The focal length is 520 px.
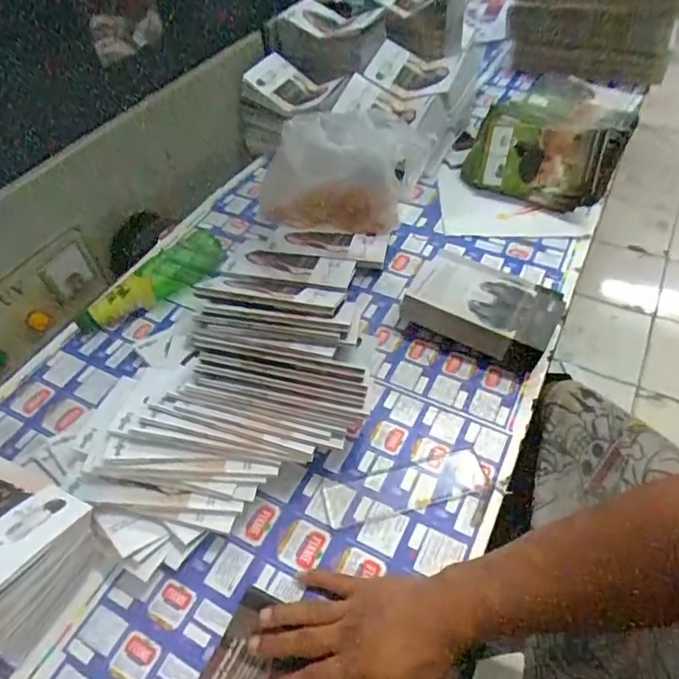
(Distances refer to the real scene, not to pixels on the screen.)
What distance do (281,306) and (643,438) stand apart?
1.369ft

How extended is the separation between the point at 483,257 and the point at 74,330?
1.914ft

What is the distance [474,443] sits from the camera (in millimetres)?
557

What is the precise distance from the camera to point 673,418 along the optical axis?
1346 mm

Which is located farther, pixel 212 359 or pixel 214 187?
pixel 214 187

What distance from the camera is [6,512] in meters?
0.442

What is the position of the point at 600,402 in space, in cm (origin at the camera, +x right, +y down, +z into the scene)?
(29.4, 7.1, 58.0)

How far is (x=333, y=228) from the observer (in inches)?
32.44

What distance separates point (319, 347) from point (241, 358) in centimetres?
10.6

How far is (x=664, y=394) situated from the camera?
1.396m

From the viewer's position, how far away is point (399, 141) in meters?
0.728

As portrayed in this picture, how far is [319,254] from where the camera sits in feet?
2.437

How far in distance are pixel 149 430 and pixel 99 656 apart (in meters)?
0.197

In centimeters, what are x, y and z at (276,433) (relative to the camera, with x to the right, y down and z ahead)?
(-6.3, 9.5, 52.1)

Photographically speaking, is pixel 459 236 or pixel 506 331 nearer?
pixel 506 331

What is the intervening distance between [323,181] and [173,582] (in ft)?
1.739

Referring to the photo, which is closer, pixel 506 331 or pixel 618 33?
pixel 506 331

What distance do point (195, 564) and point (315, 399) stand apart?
0.636ft

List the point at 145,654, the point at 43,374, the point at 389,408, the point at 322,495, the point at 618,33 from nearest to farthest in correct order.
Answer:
the point at 145,654 → the point at 322,495 → the point at 389,408 → the point at 43,374 → the point at 618,33

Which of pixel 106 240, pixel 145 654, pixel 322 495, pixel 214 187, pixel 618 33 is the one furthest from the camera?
pixel 618 33

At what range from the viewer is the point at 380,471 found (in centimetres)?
54.3

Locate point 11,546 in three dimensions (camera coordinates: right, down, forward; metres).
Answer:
(-0.266, 0.168, 0.418)

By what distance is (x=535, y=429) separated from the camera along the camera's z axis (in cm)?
58.8
